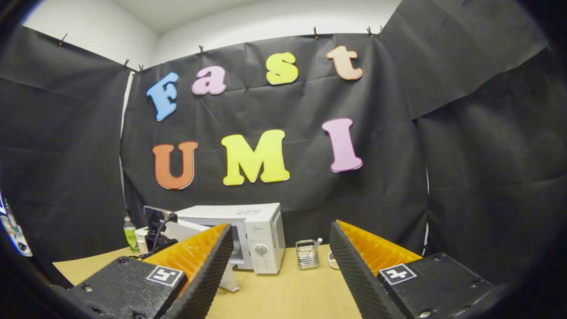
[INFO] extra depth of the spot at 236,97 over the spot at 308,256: 17.5 inches
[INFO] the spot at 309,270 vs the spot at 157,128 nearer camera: the spot at 309,270
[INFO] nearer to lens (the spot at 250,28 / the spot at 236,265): the spot at 236,265
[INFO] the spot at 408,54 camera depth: 32.0 inches
